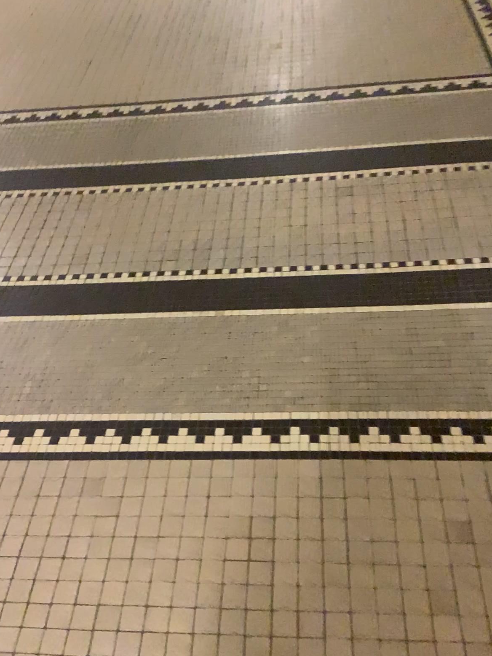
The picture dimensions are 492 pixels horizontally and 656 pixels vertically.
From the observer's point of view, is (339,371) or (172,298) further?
(172,298)

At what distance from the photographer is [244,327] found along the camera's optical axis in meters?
1.64

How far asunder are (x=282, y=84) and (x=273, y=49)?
323mm

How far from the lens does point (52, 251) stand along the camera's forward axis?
194cm

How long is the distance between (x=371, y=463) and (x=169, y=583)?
450mm

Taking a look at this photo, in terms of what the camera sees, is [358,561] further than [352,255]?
No

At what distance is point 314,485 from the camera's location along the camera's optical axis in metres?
1.31

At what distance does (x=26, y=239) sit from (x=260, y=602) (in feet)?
4.32

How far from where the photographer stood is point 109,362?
160 centimetres

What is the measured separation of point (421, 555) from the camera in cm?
119

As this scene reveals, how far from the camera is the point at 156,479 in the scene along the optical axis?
136 centimetres

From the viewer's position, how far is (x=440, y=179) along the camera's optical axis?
1.98 meters

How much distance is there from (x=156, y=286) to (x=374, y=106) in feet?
3.64

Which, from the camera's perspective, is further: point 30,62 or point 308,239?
point 30,62

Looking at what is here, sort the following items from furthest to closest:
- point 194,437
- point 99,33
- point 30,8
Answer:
point 30,8 → point 99,33 → point 194,437

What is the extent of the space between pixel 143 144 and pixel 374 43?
107 cm

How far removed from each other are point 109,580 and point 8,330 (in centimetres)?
77

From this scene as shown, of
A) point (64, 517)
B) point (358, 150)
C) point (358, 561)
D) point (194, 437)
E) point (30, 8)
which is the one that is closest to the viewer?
point (358, 561)

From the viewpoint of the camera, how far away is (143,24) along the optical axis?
3146mm

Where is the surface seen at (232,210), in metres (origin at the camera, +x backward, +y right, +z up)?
(-1.98, -0.04, 0.35)

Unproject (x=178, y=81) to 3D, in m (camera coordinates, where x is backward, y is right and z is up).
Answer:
(-2.65, -0.27, 0.98)

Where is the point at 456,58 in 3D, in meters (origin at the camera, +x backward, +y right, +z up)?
(-2.53, 0.79, 1.00)

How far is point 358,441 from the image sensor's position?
137cm
